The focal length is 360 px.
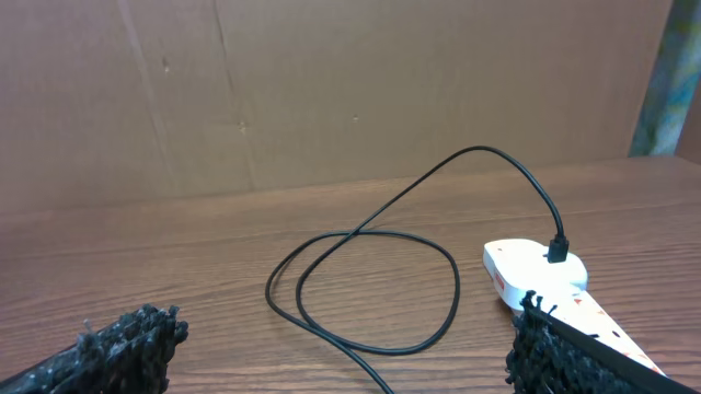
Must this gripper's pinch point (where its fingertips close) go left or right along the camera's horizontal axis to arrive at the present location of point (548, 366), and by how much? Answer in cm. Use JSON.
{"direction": "right", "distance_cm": 4.7}

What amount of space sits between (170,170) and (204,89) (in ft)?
0.536

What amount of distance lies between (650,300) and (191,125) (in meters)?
0.647

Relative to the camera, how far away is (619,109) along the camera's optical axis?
0.589 m

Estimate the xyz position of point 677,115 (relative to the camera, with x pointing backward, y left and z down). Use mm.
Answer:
(-591, -554, -134)

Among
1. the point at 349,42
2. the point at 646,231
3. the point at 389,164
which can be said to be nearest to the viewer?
the point at 646,231

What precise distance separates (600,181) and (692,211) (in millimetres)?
119

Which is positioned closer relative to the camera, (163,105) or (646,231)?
(646,231)

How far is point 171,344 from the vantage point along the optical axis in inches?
3.68

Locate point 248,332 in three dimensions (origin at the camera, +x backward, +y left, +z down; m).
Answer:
(-0.340, 0.095, 0.131)

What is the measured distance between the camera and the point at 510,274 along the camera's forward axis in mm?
303

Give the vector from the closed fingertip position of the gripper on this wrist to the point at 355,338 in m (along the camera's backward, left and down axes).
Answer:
(-0.226, -0.007, 0.095)

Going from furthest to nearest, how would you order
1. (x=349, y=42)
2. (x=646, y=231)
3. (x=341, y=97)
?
(x=341, y=97)
(x=349, y=42)
(x=646, y=231)

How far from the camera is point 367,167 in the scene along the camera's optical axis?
63.2cm

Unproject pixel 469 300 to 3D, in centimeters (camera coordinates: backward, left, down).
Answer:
(-35.0, -12.0, 10.4)

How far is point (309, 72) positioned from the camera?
0.564 m

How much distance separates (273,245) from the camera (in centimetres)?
47.4

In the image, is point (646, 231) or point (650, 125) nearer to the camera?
point (646, 231)

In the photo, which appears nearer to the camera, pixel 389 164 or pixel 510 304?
pixel 510 304

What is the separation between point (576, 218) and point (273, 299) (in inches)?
15.64

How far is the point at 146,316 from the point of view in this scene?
0.270ft

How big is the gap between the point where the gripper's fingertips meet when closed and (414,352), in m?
0.236

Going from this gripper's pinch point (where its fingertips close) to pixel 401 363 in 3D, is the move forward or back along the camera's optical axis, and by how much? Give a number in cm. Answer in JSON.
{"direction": "forward", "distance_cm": 19.8}

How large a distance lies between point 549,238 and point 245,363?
1.206ft

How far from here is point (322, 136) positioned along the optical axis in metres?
0.608

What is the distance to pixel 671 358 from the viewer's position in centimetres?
27.4

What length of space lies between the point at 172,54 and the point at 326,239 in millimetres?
380
